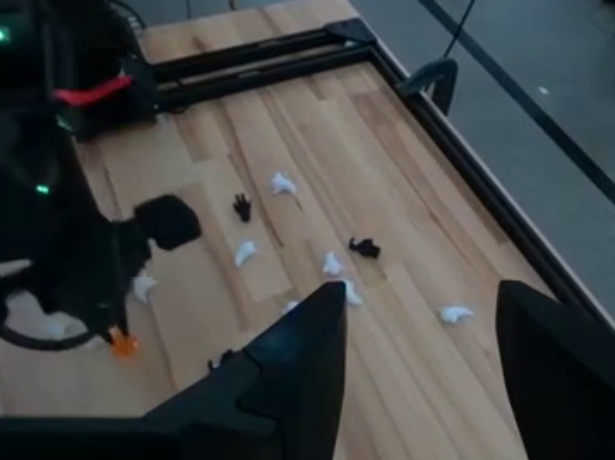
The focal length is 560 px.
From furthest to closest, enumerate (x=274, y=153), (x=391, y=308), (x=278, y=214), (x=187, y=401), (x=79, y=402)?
1. (x=274, y=153)
2. (x=278, y=214)
3. (x=391, y=308)
4. (x=79, y=402)
5. (x=187, y=401)

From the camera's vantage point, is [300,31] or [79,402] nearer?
[79,402]

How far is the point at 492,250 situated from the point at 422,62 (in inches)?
68.93

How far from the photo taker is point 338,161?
697 millimetres

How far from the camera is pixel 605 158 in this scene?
189.8 centimetres

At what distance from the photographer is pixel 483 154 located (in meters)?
1.894

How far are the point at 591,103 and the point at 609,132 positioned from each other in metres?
0.161

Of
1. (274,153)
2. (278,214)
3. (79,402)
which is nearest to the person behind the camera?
(79,402)

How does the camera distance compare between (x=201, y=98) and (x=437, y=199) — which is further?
(x=201, y=98)

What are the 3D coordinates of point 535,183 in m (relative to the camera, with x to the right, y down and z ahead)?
(0.773, -0.156, 1.820)

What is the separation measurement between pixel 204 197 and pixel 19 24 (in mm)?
322

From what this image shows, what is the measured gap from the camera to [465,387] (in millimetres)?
525

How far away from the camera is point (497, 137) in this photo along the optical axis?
6.395 feet

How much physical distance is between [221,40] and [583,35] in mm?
2128

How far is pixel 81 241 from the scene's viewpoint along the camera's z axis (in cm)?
39.3

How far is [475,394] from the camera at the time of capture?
0.520 m

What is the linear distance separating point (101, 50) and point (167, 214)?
28.1cm

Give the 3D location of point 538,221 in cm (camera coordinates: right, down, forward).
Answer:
(74.1, -2.7, 172.3)

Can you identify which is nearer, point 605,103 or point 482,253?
point 482,253

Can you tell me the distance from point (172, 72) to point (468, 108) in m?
1.515

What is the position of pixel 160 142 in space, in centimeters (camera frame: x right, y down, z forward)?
(-18.0, -10.9, 70.8)

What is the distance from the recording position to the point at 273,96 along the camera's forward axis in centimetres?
76.4

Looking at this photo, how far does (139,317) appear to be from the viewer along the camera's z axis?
0.566 metres
